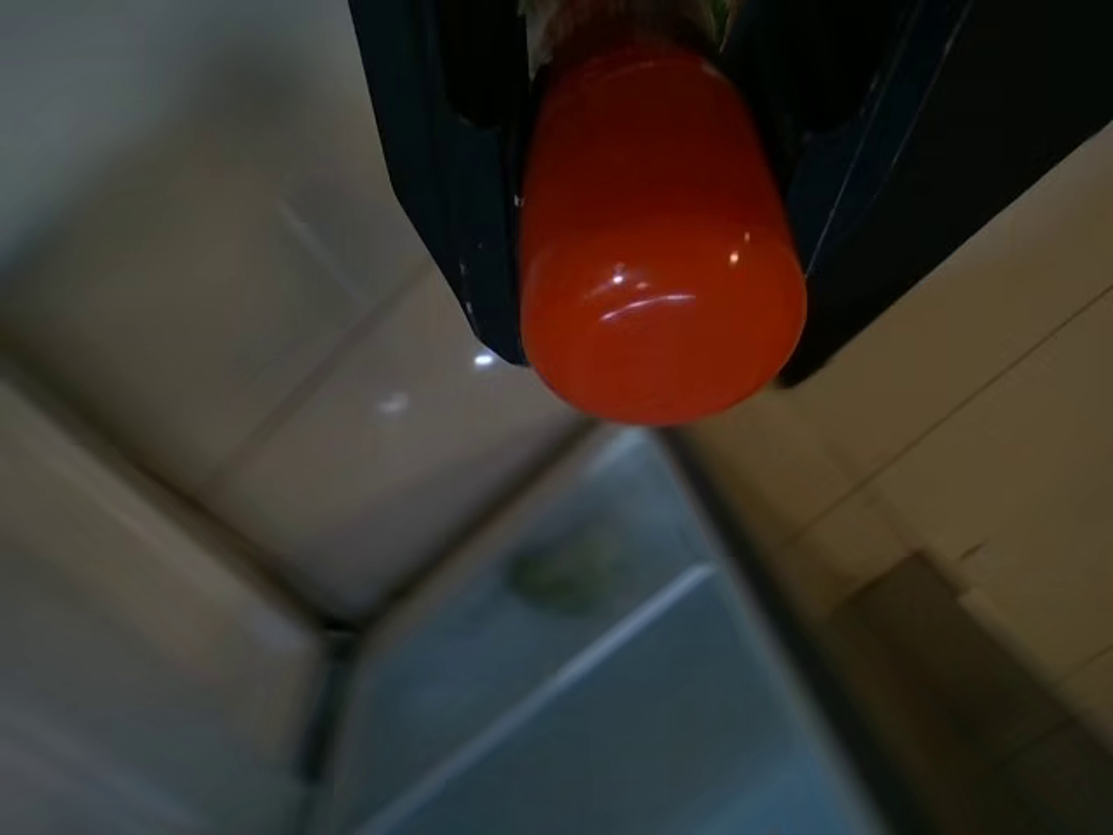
how long is the orange-capped bottle
Options: 0.018m | 0.026m | 0.038m
=> 0.038m
Give me the width of the orange-capped bottle, please.
=> 0.025m
